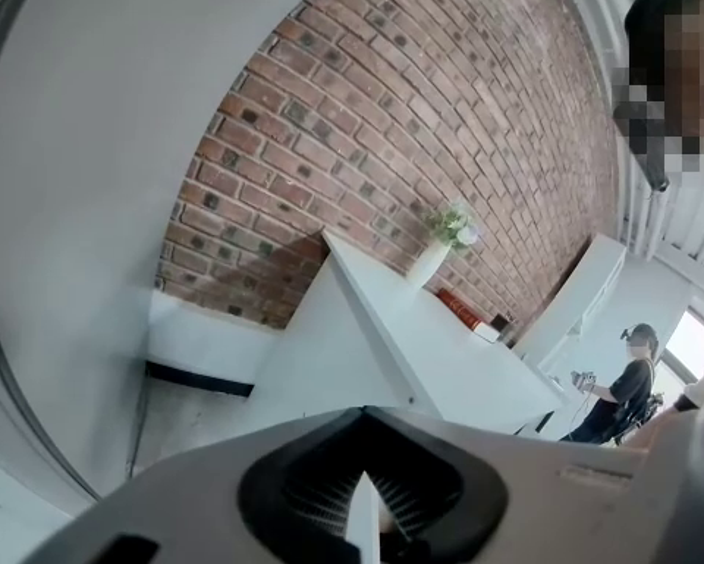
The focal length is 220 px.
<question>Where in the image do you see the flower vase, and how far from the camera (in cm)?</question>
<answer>x=443, y=240, 67.2 cm</answer>
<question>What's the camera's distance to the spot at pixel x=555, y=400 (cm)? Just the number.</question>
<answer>69.7</answer>
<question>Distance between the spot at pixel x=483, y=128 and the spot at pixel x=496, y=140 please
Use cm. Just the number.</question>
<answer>8.5</answer>
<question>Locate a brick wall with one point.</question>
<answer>x=365, y=149</answer>
